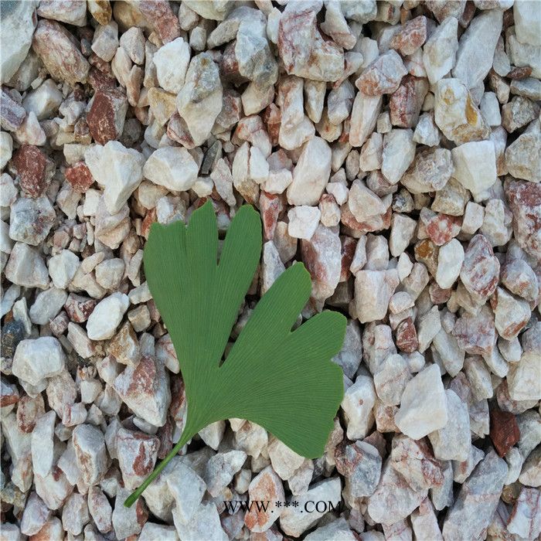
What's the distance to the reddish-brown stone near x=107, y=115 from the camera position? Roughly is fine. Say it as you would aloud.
ten inches

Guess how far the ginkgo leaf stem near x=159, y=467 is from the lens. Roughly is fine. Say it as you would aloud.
ten inches

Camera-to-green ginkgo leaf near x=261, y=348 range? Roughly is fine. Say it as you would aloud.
ten inches

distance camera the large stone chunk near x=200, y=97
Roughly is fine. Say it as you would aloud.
nine inches

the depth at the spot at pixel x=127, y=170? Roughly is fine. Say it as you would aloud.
ten inches

